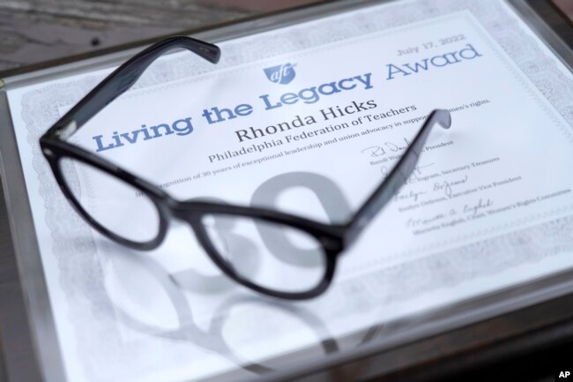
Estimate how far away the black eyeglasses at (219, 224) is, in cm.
35.3
